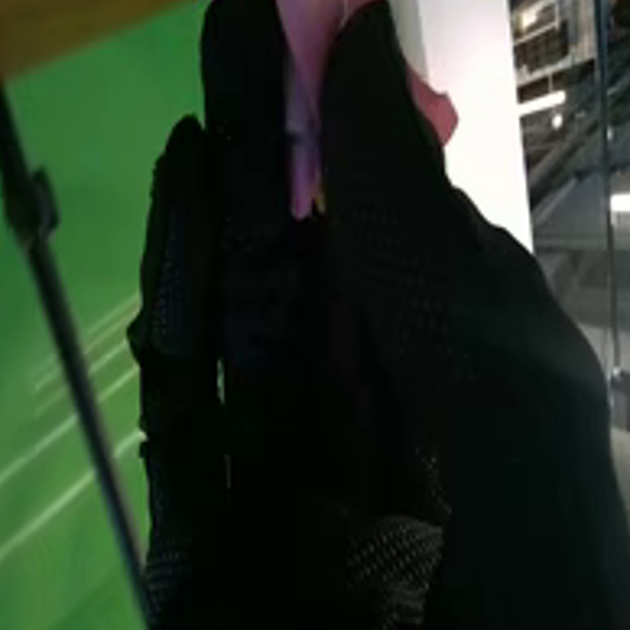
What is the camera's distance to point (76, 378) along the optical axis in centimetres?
32.5

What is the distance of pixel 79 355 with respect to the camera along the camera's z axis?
1.072ft

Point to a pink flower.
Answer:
(316,1)

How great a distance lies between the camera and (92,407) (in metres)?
0.333

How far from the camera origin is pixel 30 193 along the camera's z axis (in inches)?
11.76

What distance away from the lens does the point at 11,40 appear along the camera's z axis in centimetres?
24.1

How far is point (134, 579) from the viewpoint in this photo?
14.13 inches
